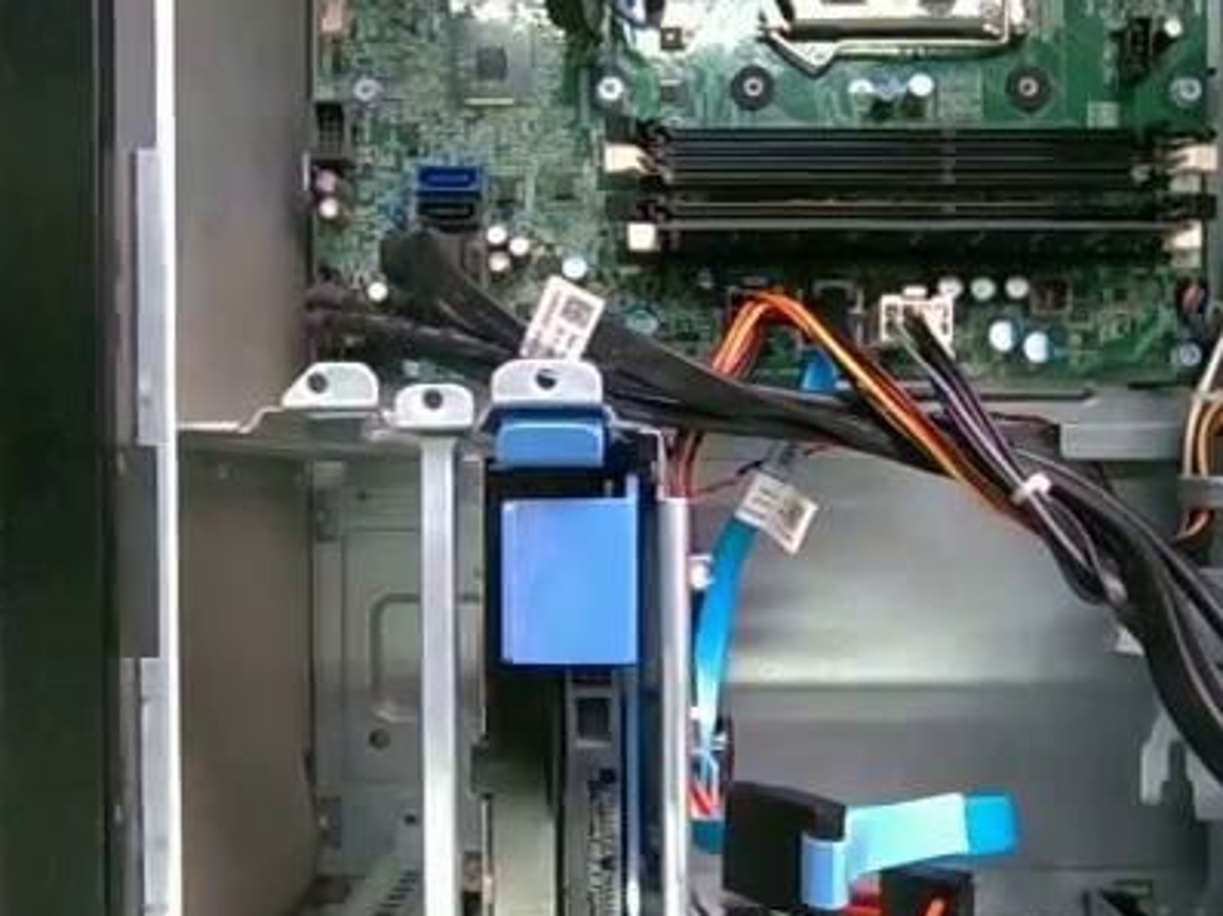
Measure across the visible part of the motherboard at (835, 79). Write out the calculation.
Physical size ~ 24.3 cm
Endpoints: (318, 79), (1209, 79)
Apparent size = 1209 - 318 = 891 px
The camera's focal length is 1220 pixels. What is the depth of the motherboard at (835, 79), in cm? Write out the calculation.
Depth = focal length * physical size / apparent size = 1220 * 24.3 / 891 = 33.3 cm
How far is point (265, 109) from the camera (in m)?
0.291
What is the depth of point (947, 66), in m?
0.330
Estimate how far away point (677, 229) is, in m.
0.301
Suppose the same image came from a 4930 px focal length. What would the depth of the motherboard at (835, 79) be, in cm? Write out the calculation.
Depth = focal length * physical size / apparent size = 4930 * 24.3 / 891 = 134.5 cm
